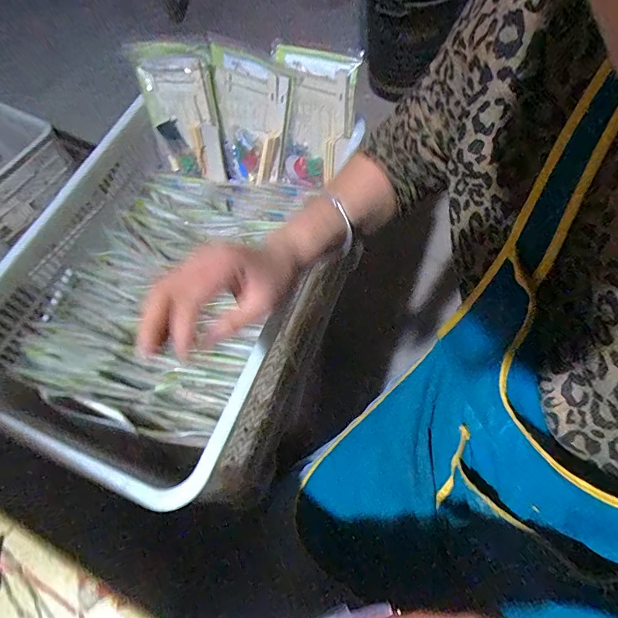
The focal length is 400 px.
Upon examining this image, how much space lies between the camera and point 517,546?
40.8 centimetres

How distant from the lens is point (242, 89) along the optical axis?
659 millimetres

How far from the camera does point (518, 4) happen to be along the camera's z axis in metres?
0.21

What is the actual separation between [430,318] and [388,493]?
706mm

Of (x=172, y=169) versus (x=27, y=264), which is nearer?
(x=27, y=264)

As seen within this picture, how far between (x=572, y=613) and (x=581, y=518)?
0.17m

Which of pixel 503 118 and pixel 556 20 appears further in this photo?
pixel 503 118

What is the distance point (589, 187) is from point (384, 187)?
0.23m

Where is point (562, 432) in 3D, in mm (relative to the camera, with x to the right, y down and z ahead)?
(166, 81, 265)

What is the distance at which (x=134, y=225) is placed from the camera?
2.353 feet

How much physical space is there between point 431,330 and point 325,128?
653mm

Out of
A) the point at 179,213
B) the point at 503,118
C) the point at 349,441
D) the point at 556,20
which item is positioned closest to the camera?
the point at 556,20

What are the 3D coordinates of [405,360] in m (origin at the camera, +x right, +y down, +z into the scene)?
(0.260, 0.138, 1.095)

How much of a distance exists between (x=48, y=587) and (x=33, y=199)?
1377 millimetres

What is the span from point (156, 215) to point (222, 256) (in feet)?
1.58

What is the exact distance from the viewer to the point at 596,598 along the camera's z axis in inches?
14.09

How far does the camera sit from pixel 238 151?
0.72 metres

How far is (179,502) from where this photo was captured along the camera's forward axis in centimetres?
40.3

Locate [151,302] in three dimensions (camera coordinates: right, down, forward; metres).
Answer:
(-0.117, -0.005, 0.301)

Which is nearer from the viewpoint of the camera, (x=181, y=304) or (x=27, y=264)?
(x=181, y=304)

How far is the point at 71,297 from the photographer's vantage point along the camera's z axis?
2.154 ft

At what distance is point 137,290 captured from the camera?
0.66 meters

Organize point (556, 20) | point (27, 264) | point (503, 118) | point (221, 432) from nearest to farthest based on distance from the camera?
point (556, 20) < point (503, 118) < point (221, 432) < point (27, 264)
